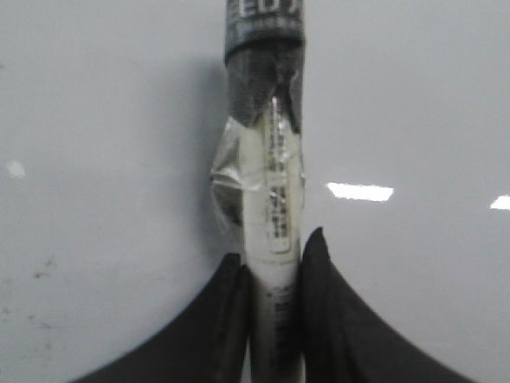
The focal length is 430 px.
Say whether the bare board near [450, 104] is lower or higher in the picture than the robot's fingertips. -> higher
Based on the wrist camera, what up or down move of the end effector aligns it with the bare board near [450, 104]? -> 4.7 cm up
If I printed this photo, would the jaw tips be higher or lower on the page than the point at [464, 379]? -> higher
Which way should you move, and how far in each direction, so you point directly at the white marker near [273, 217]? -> 0.1 cm to the left; 3.0 cm up
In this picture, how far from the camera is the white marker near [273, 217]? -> 10.1 cm
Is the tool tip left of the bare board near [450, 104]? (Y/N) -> Y
